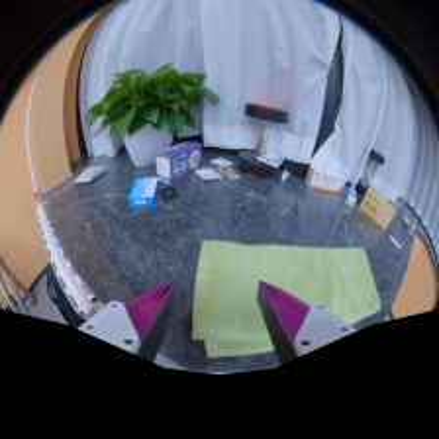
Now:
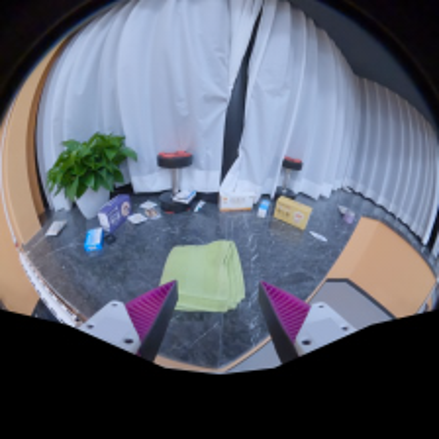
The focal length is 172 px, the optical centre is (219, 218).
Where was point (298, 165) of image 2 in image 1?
[382, 161]
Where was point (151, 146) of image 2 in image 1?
[236, 94]
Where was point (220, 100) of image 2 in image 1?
[322, 66]
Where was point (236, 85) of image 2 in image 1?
[334, 58]
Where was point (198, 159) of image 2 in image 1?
[293, 121]
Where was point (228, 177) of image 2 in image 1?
[321, 150]
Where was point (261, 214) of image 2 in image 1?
[350, 202]
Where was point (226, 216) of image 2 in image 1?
[316, 194]
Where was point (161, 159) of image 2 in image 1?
[252, 108]
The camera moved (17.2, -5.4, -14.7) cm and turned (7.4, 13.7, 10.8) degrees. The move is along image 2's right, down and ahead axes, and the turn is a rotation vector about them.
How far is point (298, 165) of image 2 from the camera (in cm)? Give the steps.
In image 1: (382, 161)
Lens distortion: too large to triangulate
Depth: about 87.2 cm
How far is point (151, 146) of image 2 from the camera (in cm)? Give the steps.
In image 1: (236, 94)
Lens distortion: too large to triangulate
Depth: about 71.5 cm
